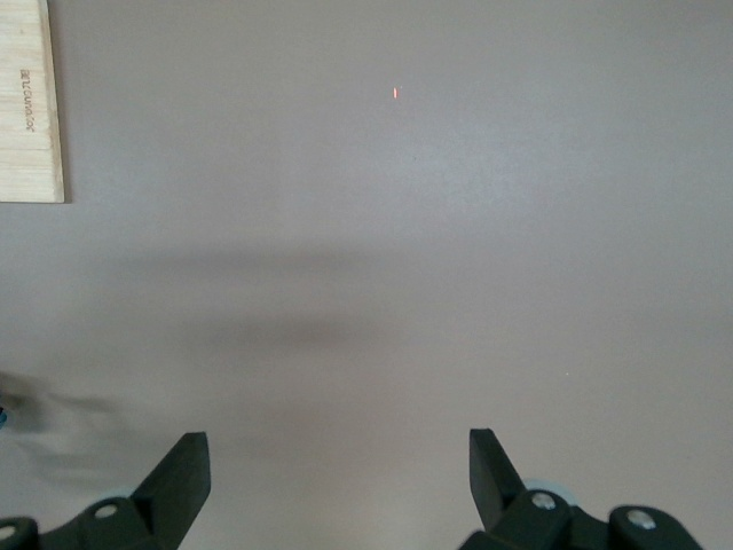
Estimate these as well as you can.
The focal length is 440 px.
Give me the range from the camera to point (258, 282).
Approximately 571 mm
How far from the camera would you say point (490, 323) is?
Approximately 568 mm
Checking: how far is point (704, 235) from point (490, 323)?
Approximately 282 mm
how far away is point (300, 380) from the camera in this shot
Approximately 589 mm
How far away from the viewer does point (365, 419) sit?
Approximately 594 mm
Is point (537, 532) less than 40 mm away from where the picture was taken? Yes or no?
No
